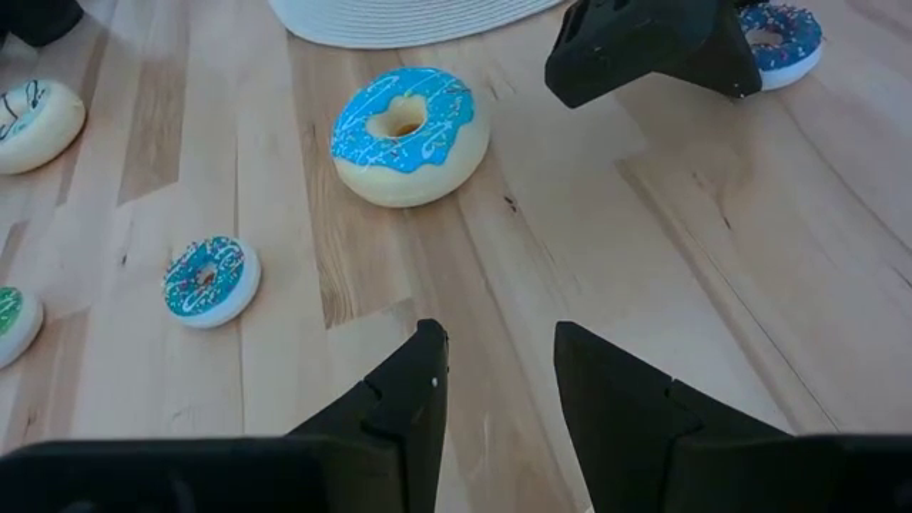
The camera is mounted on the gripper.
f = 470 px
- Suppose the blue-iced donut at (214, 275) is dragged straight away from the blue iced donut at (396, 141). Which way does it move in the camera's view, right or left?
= left
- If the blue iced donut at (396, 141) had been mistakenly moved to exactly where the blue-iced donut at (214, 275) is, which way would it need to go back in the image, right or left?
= right
